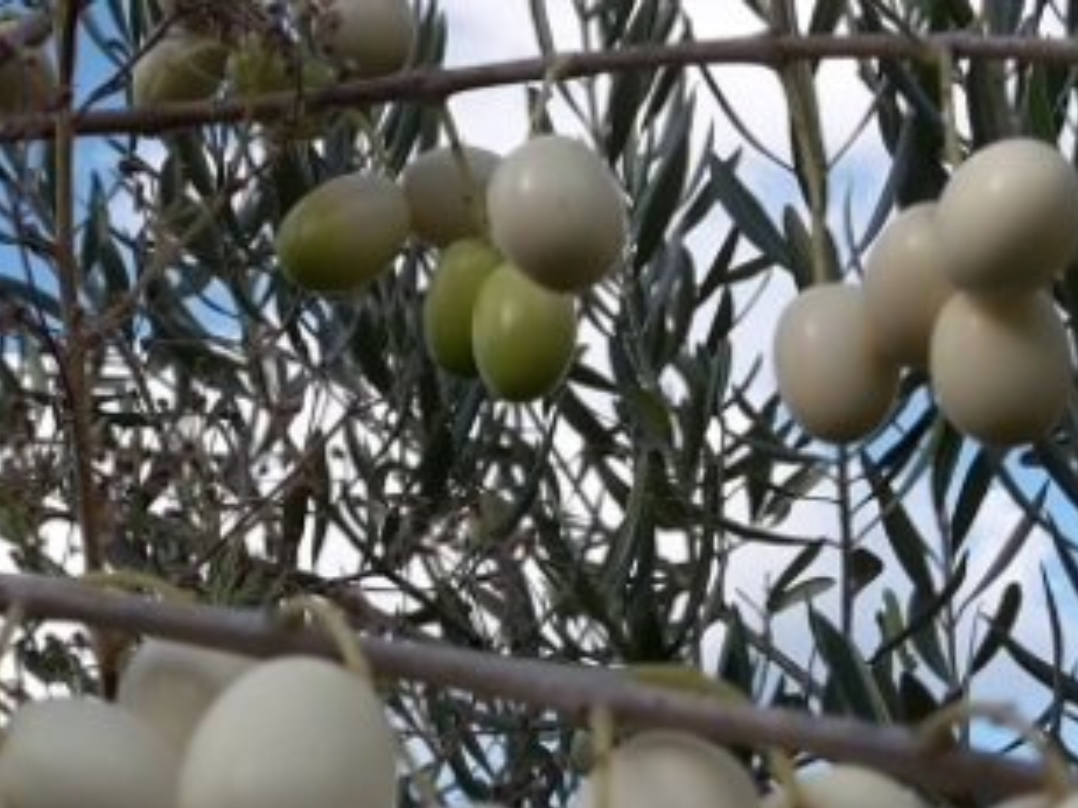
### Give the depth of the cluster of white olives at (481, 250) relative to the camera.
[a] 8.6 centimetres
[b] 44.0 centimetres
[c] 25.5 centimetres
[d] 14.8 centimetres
[b]

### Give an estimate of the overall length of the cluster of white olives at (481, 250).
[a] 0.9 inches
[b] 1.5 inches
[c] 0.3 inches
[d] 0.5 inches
[b]

